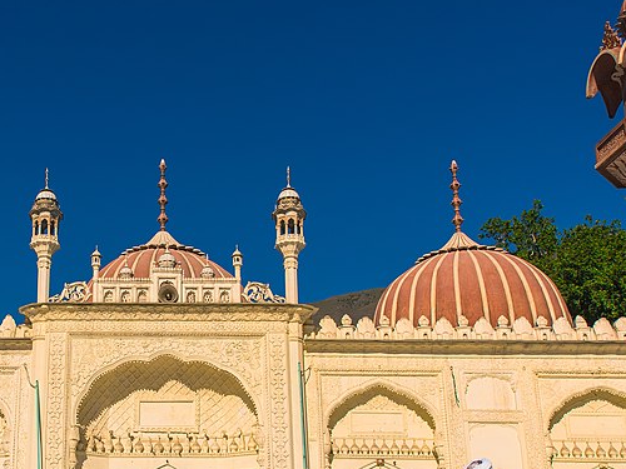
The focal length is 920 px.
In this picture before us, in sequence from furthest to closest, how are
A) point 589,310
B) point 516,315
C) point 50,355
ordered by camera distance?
point 589,310
point 516,315
point 50,355

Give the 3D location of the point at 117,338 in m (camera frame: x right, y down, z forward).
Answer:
(-4.35, 2.31, 19.97)

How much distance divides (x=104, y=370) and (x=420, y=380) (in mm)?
7083

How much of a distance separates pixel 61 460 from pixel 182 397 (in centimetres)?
330

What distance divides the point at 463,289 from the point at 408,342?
17.4ft

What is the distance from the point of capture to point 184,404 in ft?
67.9

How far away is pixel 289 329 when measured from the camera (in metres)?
20.6

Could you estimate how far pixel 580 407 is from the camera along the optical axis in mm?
21676

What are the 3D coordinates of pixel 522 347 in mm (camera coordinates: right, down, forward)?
(4655, 2576, 21518)

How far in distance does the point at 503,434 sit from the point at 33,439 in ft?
34.0

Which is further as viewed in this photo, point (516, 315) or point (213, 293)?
point (516, 315)

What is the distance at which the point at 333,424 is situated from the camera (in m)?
20.6

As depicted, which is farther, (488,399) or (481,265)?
(481,265)

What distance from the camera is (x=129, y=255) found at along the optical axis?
2753 centimetres

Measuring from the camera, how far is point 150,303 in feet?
66.1

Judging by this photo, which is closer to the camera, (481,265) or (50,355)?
(50,355)

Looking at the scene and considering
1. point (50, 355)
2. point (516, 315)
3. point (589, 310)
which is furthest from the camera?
point (589, 310)

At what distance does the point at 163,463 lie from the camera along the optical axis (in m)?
20.1

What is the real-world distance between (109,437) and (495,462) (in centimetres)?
847

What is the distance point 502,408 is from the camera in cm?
2109

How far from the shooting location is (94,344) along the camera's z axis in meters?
19.8

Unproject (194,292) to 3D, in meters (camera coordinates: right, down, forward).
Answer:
(-2.69, 1.31, 20.65)

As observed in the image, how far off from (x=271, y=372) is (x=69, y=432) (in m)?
4.59
